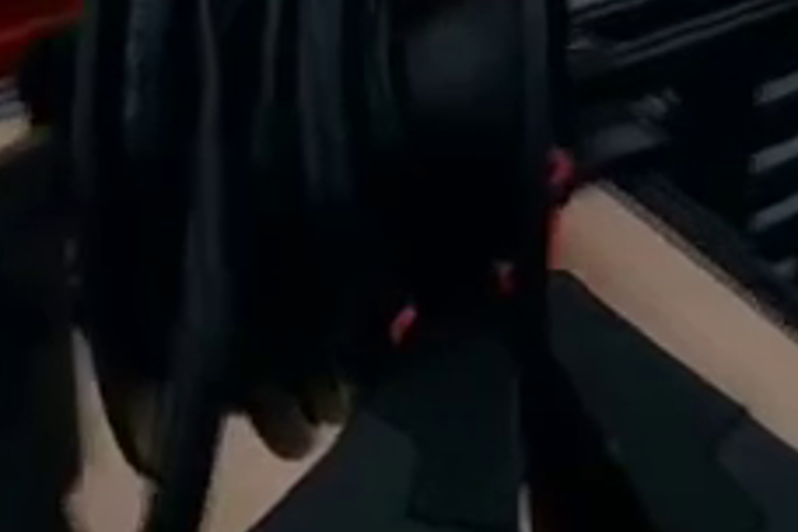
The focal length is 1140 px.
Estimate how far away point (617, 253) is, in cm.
48.9
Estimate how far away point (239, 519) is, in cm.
38.9
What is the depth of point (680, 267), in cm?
47.8
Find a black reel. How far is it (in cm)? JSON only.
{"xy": [306, 162], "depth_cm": 10.8}
